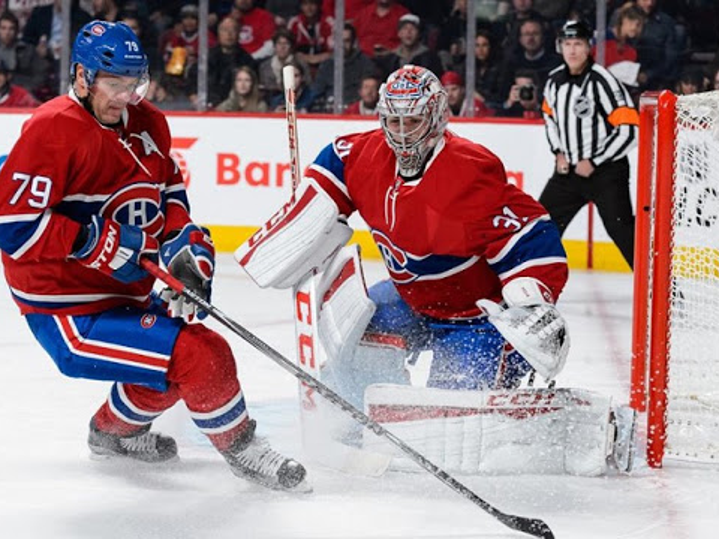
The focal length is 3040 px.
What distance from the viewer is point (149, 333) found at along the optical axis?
5.83 metres

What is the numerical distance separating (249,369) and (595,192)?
3.04 meters

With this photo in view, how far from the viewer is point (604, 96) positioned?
457 inches

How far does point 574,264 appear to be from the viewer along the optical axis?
43.8ft

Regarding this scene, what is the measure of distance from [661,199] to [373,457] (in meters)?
0.82

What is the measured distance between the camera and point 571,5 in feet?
43.9

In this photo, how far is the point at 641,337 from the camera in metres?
7.10

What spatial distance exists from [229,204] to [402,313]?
7.12 meters

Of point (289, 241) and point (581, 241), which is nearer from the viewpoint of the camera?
point (289, 241)

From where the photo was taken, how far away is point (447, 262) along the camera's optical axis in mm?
6509

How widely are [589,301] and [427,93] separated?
5315 millimetres

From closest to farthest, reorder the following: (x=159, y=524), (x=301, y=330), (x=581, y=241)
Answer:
1. (x=159, y=524)
2. (x=301, y=330)
3. (x=581, y=241)

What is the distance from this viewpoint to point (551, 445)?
626cm

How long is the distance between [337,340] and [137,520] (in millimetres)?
1034

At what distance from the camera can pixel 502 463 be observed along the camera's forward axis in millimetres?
6206

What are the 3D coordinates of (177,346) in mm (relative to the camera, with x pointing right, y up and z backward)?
(-347, -147, -5798)

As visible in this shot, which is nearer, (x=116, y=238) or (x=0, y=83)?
(x=116, y=238)

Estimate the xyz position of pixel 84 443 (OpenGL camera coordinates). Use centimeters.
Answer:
(-61, -39, -675)

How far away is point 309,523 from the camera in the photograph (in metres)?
5.54

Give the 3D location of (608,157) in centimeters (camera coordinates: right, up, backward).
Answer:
(94, 42, -1142)

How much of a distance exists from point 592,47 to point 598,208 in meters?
1.90

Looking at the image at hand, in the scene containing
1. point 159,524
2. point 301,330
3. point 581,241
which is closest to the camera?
point 159,524

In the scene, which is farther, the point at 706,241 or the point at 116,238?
the point at 706,241
